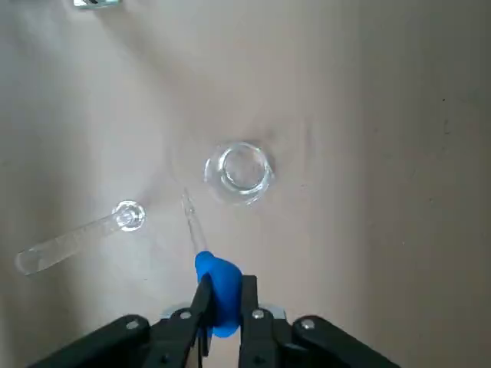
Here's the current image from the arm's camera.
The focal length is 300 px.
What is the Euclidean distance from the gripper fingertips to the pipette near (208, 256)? About 0.8 inches from the pipette near (208, 256).
